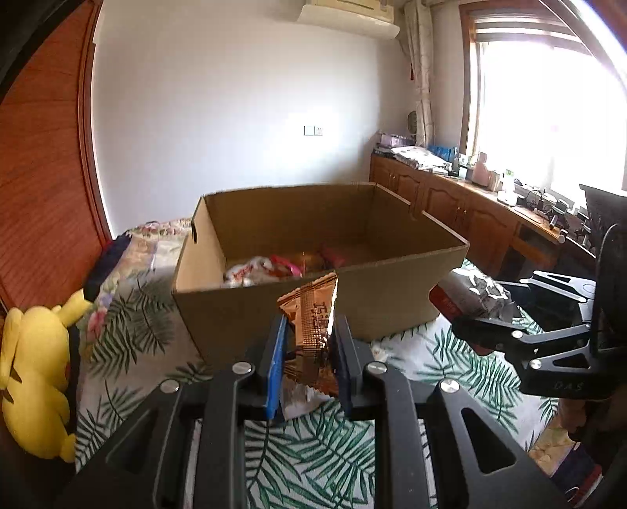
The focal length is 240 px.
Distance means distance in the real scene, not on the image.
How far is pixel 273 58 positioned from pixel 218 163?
3.211ft

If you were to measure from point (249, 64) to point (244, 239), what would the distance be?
70.82 inches

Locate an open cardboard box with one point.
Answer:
(376, 298)

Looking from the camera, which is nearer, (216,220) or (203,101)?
(216,220)

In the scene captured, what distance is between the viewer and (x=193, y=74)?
4.078ft

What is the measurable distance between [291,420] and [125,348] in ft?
0.742

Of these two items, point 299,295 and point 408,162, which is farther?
point 408,162

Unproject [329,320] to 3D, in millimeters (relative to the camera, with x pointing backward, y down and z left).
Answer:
(-111, 28, -8)

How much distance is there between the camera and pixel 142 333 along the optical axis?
9.87 inches

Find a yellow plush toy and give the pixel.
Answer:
(35, 376)

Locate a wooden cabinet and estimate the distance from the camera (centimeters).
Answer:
[470,219], 120.4 centimeters

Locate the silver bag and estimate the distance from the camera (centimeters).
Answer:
(474, 294), 13.0 centimeters

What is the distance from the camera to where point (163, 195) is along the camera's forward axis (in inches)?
66.17

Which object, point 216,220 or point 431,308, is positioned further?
point 216,220

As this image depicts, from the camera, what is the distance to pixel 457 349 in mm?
254

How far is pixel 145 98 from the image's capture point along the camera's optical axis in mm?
1192

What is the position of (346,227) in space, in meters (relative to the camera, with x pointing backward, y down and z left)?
(-0.438, -0.061, -0.063)

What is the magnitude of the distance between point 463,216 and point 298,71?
1.644 metres

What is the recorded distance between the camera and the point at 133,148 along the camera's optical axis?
136.5 cm

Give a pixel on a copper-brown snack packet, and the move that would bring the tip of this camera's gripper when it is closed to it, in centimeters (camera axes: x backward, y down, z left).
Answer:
[314, 321], offset (1.9, -0.6, -0.1)

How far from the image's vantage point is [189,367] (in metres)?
0.224

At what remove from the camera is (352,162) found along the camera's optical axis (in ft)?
6.843
